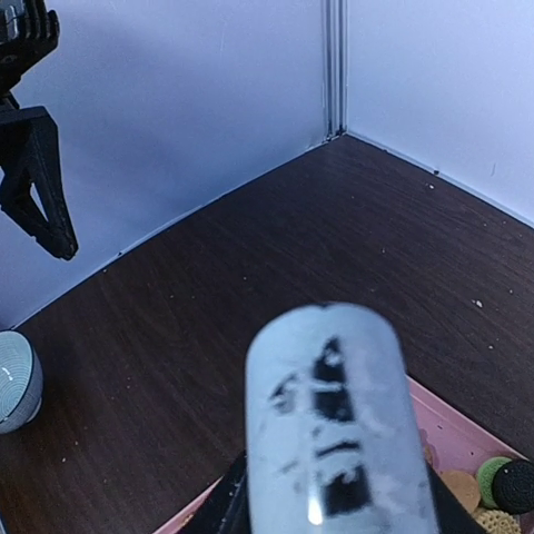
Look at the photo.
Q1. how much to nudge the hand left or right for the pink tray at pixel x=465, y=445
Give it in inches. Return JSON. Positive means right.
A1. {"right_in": 4.6}

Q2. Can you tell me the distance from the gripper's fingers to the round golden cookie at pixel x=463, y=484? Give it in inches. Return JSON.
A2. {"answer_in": 8.6}

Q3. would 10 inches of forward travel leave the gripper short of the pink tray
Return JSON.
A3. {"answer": false}

